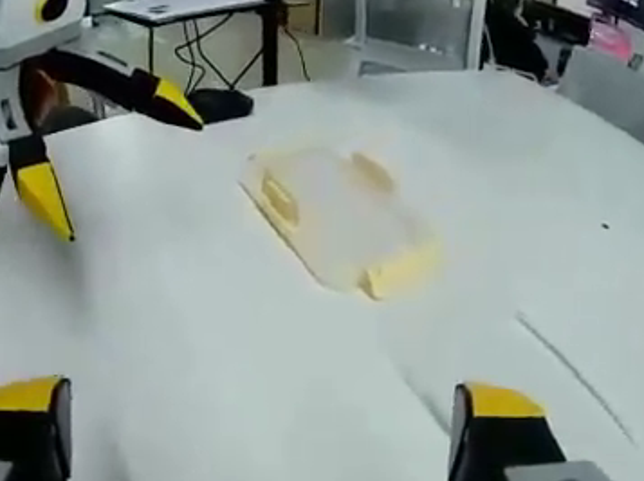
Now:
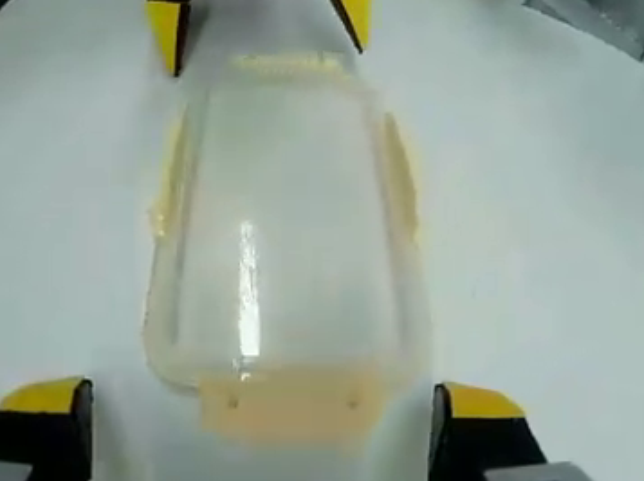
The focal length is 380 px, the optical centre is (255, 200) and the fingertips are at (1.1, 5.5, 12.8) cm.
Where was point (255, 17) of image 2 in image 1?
[238, 133]
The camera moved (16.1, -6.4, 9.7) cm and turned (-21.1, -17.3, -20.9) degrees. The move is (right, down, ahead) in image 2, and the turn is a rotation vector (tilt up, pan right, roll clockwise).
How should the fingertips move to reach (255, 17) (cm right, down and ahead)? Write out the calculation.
In image 1: (238, 133)
Lens distortion: significant, but it mostly cancels in the depth
Corrected for the turn = (238, 133) rotated by (21.1, 17.3, 20.9) degrees = (420, -13)
Disparity in x = 420 - 255 = 165 px
Pixels from centre = 420 - 255 = 165 px
Depth = (focal length × move right - pixels from centre × move ahead) / disparity = (380 × 16.1 - 165 × 9.7) / 165 = (6118 - 1600.5) / 165 = 4517.5 / 165 = 27.4 cm
Right of the camera ≈ 0.0 cm
Down from the camera ≈ -14.4 cm
From the fingertips = (right, down, depth) - fingertips = (0.0, -14.4, 27.4) - (1.1, 5.5, 12.8) = (-1.1, -19.9, 14.6) cm
Would the fingertips close on that exact spot? no
